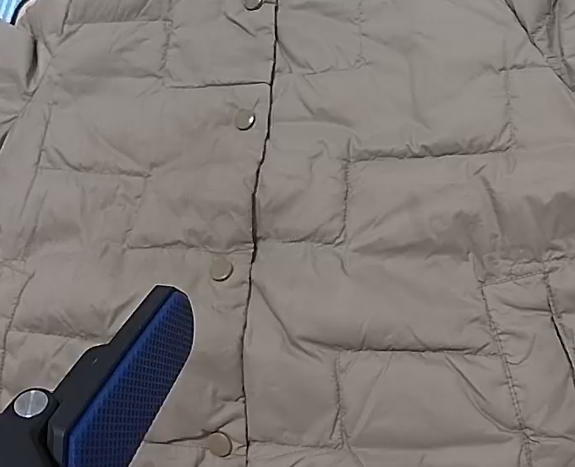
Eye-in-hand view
What's the range from the camera to the spot at pixel <550, 425>?
=> 9.7 in
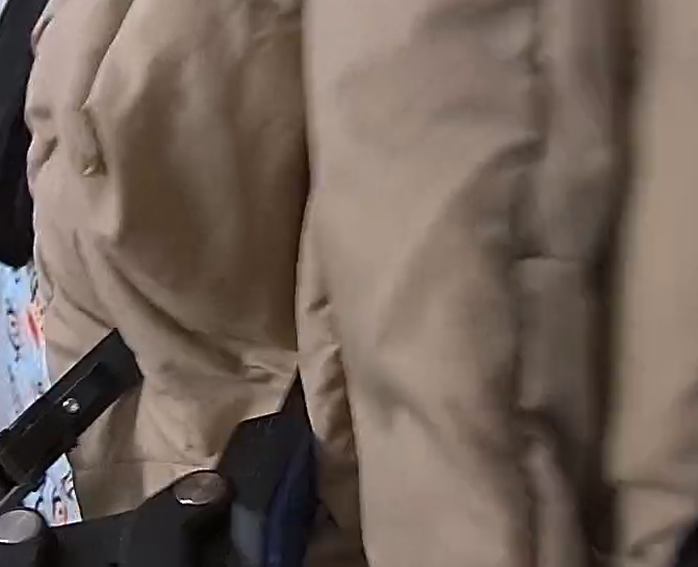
What's the range from the camera to the spot at pixel <131, 114>?
=> 4.8 in
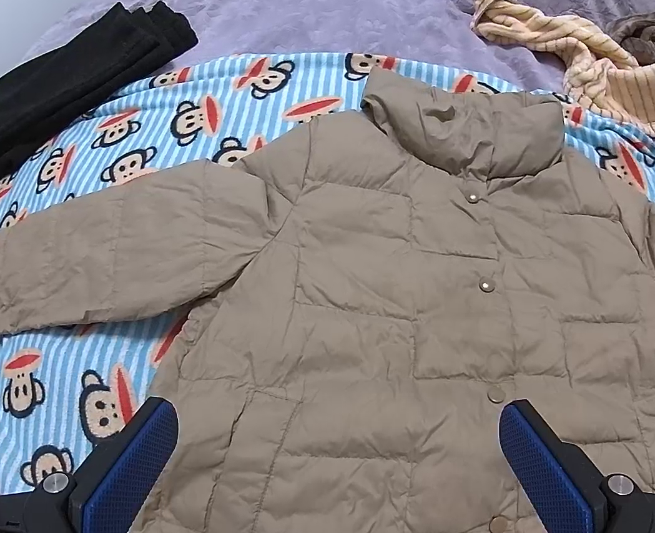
What's the range from the camera to the spot at pixel <308, 0>?
=> 23.8 in
